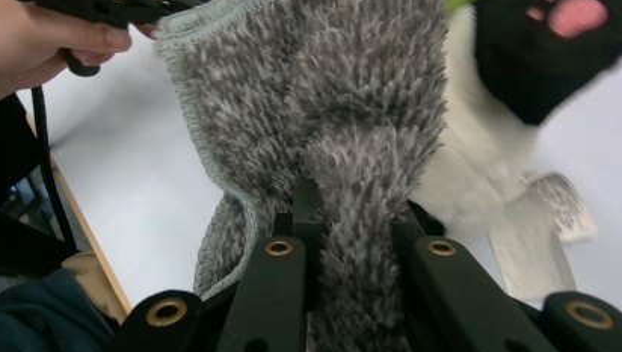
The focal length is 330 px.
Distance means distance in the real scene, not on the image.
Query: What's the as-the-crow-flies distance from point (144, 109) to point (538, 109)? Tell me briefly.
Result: Roughly 0.333m.
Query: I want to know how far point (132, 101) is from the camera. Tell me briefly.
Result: It's roughly 0.345m from the lens.
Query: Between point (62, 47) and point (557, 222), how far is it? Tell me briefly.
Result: Approximately 0.334m.
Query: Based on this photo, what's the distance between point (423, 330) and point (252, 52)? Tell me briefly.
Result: Looks like 0.101m.
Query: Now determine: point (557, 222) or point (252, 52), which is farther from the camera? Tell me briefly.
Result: Point (557, 222), I'd say.
